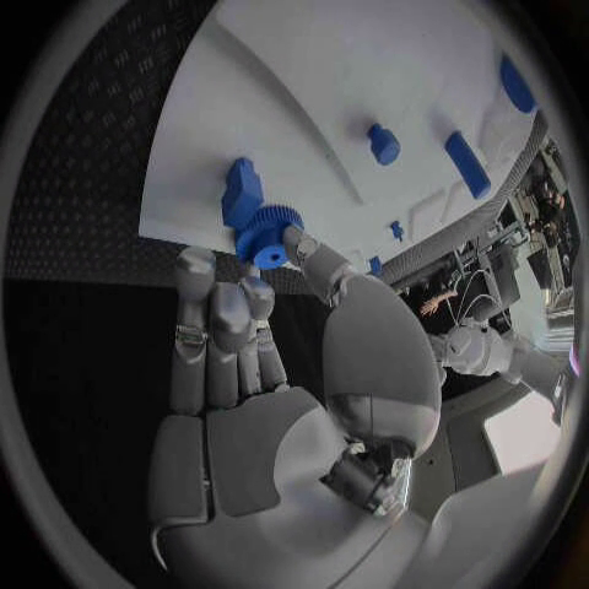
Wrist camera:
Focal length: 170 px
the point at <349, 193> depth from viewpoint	12.1 cm
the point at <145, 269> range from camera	12.2 cm
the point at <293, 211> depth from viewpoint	12.2 cm
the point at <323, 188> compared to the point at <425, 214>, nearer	the point at <323, 188>
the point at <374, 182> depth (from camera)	10.3 cm
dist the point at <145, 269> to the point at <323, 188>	16.9 cm
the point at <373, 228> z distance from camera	18.5 cm
